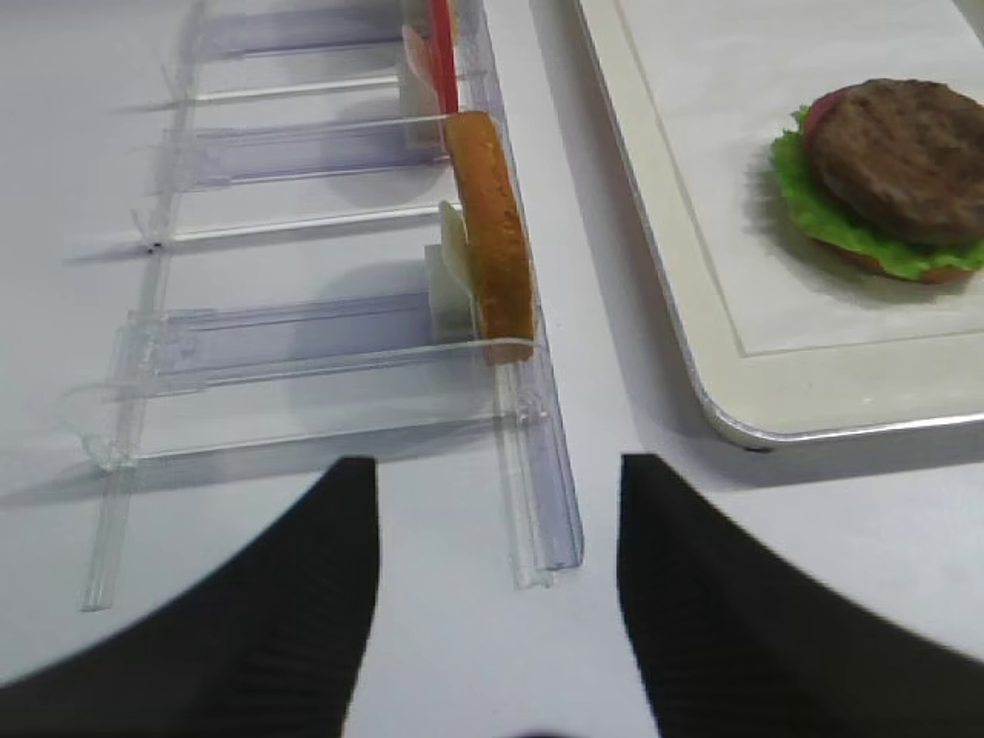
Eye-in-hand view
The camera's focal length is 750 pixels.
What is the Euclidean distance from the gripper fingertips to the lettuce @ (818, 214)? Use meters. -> 0.311
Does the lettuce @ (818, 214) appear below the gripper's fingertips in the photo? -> no
